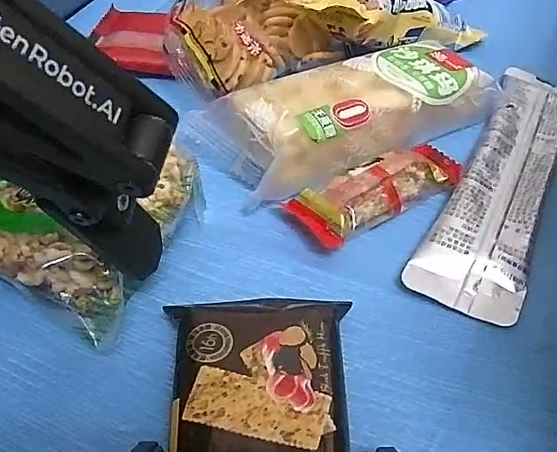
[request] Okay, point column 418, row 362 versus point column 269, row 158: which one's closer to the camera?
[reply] Point column 418, row 362.
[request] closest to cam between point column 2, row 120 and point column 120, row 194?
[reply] Point column 2, row 120.
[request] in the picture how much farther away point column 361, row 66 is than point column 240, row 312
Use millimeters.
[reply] 106mm.
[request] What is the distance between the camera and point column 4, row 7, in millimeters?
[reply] 97mm.
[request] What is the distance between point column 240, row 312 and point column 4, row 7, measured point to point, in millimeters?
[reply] 90mm.
